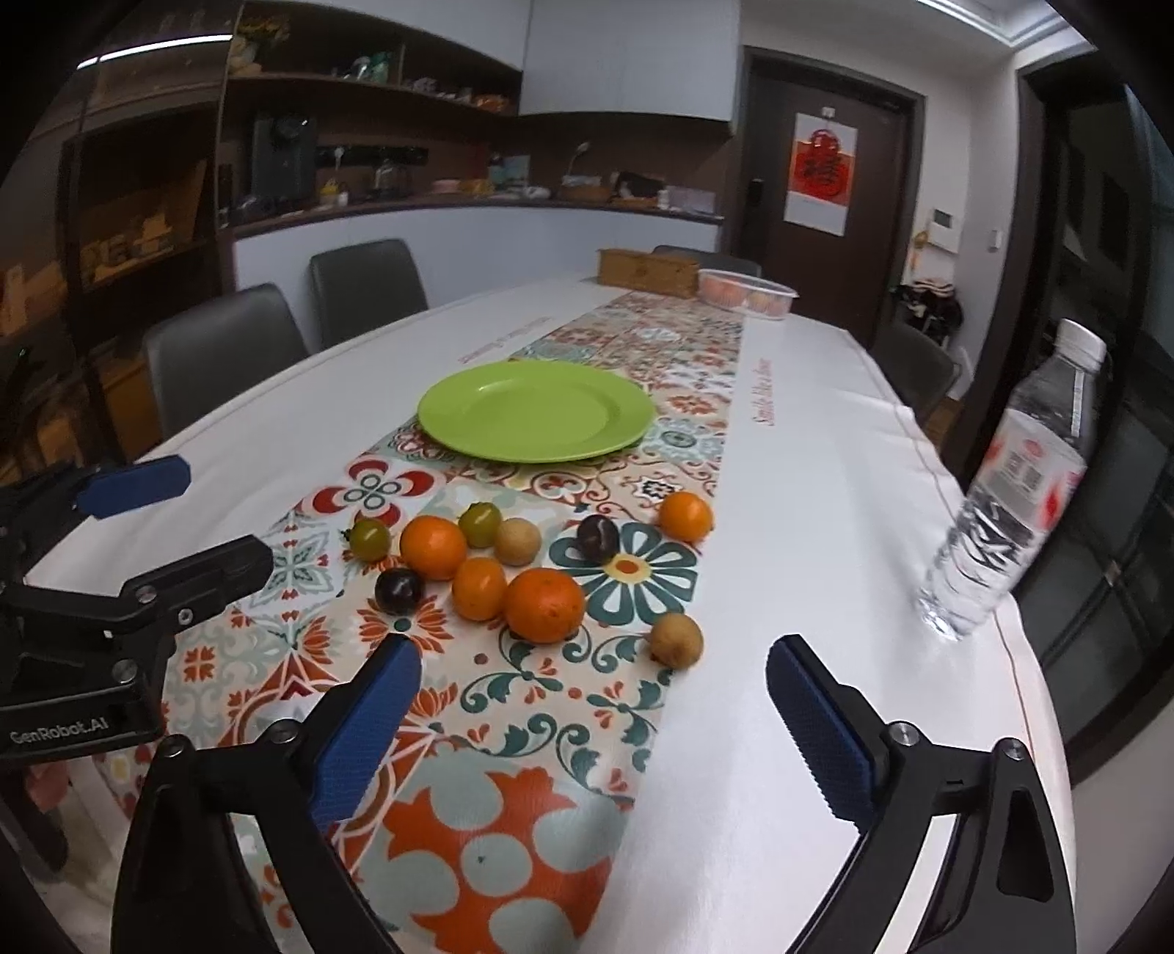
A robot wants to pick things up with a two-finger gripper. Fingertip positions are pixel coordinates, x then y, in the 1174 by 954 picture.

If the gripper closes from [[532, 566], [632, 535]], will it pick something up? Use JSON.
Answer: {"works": false, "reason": "blocked"}

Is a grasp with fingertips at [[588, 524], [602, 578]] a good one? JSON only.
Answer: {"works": true}

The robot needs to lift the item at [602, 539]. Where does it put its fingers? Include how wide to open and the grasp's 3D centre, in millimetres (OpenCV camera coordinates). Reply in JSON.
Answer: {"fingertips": [[558, 545], [635, 554]], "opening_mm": 48, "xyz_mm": [2, 27, 276]}

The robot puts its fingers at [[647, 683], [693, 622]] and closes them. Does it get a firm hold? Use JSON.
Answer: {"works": true}

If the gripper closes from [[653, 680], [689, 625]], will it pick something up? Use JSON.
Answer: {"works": true}

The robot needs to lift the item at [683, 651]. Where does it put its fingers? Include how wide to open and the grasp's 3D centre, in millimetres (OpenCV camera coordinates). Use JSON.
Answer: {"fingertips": [[616, 633], [730, 673]], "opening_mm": 62, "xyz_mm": [40, 75, 217]}

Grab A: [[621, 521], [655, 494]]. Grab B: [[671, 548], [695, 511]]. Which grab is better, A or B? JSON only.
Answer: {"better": "B", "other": "misses"}

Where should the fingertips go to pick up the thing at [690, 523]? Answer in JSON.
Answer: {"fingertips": [[649, 547], [721, 519]]}

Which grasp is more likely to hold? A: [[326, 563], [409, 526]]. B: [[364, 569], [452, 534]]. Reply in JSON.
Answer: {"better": "A", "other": "slips"}

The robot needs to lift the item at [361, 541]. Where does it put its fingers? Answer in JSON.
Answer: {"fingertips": [[329, 558], [412, 538]]}

